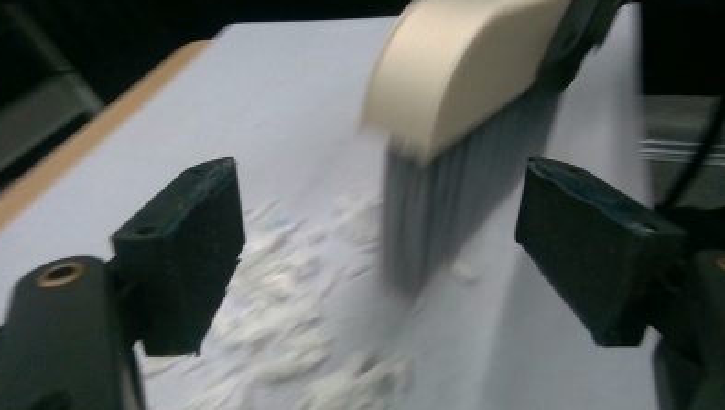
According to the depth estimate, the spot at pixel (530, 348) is 0.195 m from the camera.
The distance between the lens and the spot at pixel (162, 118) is 0.433 m.
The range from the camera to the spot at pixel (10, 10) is 1.284 m.
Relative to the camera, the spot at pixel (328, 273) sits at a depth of 0.249 m.
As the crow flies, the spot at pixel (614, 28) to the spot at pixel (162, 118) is 0.465 m.
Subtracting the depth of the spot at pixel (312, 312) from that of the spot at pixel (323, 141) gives 0.112 m.
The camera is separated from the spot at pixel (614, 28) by 0.373 m.
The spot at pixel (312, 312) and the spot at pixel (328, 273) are 0.027 m apart.
